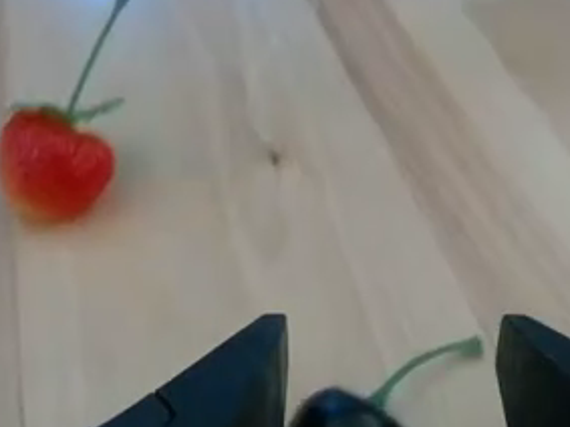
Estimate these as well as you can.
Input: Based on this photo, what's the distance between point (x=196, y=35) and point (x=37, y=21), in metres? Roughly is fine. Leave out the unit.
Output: 0.05
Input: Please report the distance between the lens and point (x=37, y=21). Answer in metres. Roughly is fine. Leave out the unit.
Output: 0.23
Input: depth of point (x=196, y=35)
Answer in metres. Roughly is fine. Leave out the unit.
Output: 0.22
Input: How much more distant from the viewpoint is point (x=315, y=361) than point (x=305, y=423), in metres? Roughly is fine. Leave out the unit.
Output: 0.03
